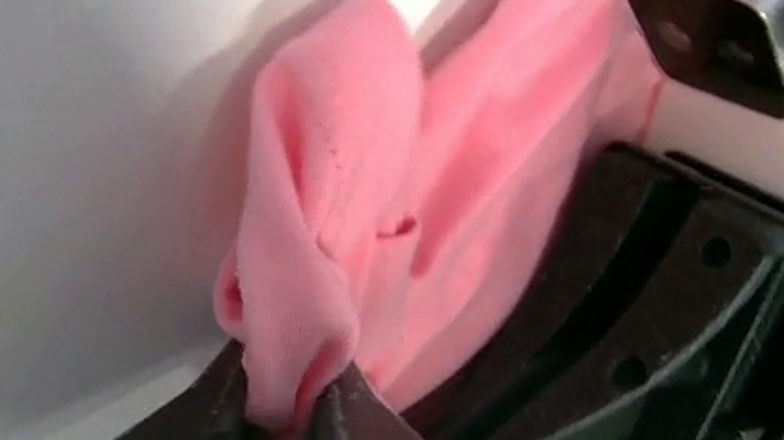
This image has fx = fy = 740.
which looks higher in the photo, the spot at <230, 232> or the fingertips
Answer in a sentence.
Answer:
In the photo, the spot at <230, 232> appears higher than the fingertips.
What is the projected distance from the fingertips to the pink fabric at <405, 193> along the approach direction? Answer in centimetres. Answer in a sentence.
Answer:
Along where the gripper points, the separation between its tips and the pink fabric at <405, 193> is 2.8 centimetres.
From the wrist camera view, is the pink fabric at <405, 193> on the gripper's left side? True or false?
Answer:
false
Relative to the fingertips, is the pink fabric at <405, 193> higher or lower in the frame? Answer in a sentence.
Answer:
The pink fabric at <405, 193> is higher in the frame.
